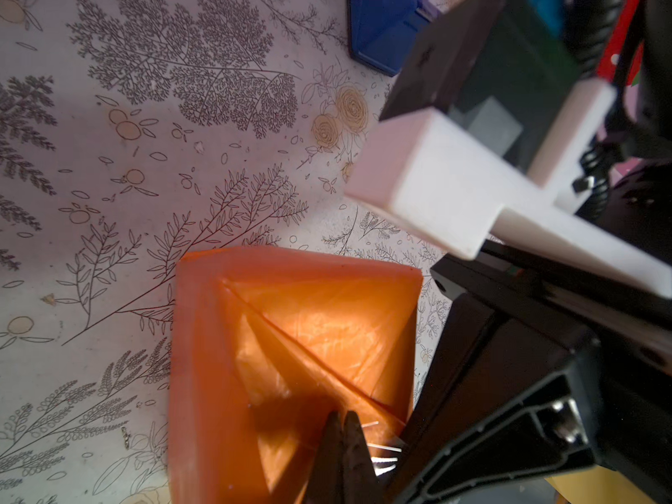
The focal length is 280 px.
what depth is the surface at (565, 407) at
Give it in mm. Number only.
91
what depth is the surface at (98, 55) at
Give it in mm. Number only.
162
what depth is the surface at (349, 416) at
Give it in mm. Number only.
86
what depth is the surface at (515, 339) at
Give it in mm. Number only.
89
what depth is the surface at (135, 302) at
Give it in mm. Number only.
170
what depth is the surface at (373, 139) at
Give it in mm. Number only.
72
